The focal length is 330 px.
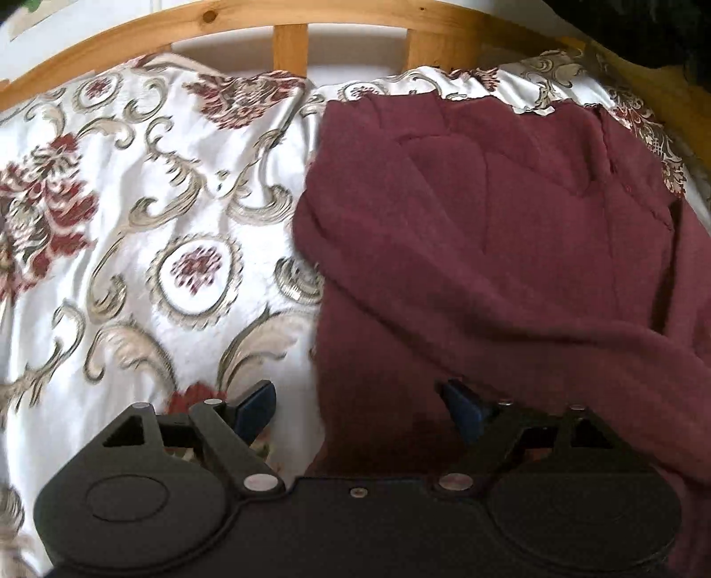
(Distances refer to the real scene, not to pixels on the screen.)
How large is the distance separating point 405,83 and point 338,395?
0.379 m

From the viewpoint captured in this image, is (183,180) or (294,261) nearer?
(294,261)

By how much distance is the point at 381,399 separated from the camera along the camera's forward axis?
0.141 meters

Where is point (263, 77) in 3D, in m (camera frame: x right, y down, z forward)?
(-0.120, -0.287, 0.329)

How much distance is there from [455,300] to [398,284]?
0.031 m

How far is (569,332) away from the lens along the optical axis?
0.157 m

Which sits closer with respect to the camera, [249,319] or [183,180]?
[249,319]

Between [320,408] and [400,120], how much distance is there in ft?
0.819

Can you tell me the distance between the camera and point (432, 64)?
381 millimetres

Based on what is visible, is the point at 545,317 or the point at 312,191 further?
the point at 312,191

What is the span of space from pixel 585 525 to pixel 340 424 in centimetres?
11.2

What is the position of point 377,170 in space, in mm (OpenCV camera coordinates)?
(13, -96, 219)

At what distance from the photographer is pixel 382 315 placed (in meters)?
0.163

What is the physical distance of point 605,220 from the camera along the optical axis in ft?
0.754

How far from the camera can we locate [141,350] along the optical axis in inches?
6.13

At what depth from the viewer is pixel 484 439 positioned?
0.247 feet

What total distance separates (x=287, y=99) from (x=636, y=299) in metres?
0.379

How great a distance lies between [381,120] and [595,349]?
0.803ft

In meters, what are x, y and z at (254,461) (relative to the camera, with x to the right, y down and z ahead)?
(-0.024, 0.035, 0.067)

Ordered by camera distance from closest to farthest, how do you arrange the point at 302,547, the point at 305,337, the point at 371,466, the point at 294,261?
1. the point at 302,547
2. the point at 371,466
3. the point at 305,337
4. the point at 294,261

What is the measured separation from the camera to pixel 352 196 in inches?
8.22

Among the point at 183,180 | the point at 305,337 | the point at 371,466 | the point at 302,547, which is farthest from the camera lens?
the point at 183,180

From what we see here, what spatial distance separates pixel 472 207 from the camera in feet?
0.760
